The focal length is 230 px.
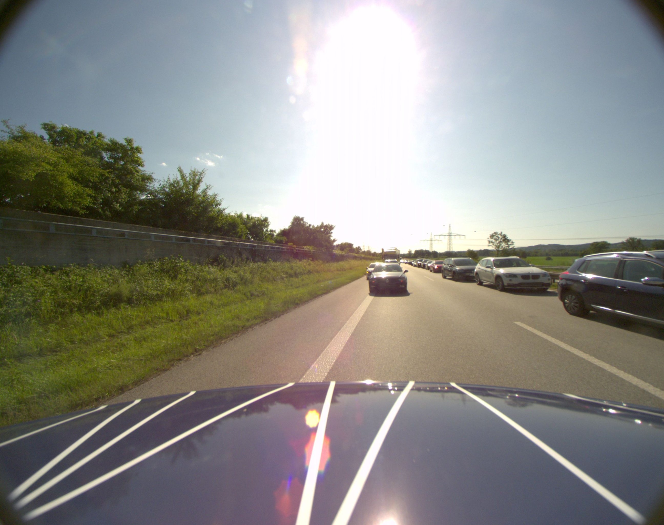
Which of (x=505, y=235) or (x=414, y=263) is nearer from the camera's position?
(x=414, y=263)

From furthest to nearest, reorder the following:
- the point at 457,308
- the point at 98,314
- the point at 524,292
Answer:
the point at 524,292
the point at 457,308
the point at 98,314

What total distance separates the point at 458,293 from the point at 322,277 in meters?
12.3

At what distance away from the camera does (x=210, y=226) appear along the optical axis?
1185 centimetres

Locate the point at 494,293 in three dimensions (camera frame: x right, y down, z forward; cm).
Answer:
(744, 131, 1074)

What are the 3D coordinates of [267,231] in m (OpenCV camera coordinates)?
(-5.30, -2.70, 18.73)

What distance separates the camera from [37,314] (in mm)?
4804

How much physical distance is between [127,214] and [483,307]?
529 inches

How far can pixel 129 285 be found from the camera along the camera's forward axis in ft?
23.0

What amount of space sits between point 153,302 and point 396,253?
124ft

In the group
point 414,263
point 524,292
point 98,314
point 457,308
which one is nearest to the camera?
point 98,314

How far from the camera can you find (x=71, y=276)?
240 inches

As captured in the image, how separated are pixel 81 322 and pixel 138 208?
5.96m

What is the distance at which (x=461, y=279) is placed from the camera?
50.6 ft

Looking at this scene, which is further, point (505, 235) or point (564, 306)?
point (505, 235)

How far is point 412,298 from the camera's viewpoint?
10029 mm

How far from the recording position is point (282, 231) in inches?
1087

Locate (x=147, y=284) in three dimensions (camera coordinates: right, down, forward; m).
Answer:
(-5.86, 0.61, 7.35)

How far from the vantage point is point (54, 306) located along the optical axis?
519 centimetres

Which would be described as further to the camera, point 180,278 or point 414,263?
point 414,263

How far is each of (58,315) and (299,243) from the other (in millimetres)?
22018

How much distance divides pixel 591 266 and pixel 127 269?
1317 centimetres

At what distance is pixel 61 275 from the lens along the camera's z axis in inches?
239
